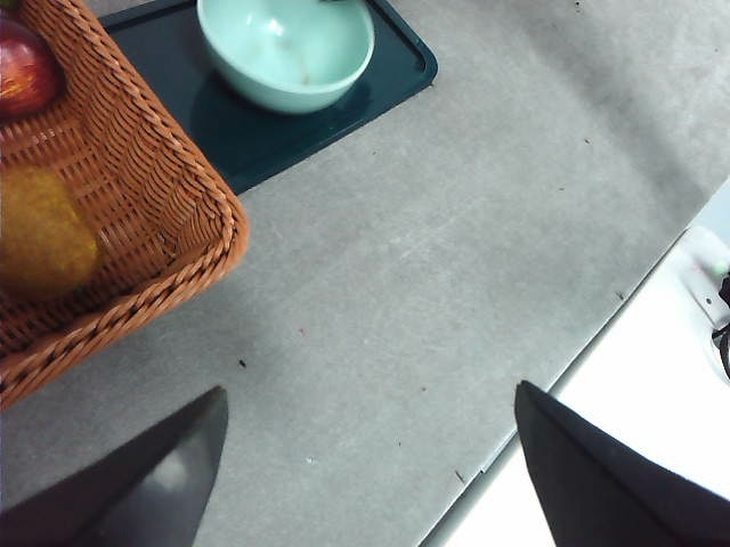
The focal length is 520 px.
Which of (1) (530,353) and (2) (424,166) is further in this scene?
(2) (424,166)

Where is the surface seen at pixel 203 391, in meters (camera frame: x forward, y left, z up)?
(0.308, 0.101, -0.070)

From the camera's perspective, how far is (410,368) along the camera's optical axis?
35.7cm

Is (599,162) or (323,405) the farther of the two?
(599,162)

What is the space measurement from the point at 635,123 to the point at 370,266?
0.36 meters

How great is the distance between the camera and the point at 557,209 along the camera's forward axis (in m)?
0.46

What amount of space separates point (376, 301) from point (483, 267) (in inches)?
3.83

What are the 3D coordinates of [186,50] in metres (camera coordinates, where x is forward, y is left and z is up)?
(0.394, 0.142, 0.169)

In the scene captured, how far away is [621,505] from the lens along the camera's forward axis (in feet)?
0.26

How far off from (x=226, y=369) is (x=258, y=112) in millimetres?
197

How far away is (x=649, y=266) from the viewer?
18.55 inches

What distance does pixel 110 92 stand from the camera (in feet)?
1.00

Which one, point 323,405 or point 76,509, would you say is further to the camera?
point 323,405

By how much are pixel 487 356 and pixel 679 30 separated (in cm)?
54.1

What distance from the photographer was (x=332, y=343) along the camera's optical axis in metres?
0.34

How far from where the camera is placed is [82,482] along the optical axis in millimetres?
81

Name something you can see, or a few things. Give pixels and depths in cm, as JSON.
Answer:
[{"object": "desk", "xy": [434, 262], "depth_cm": 39.6}]

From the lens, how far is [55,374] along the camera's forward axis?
0.778 ft
